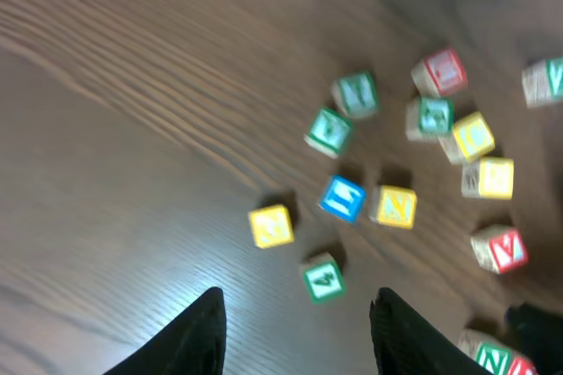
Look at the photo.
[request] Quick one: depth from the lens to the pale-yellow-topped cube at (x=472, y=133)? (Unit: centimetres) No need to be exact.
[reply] 29 centimetres from the camera.
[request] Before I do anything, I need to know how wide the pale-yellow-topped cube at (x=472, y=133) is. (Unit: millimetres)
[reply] Approximately 30 millimetres.
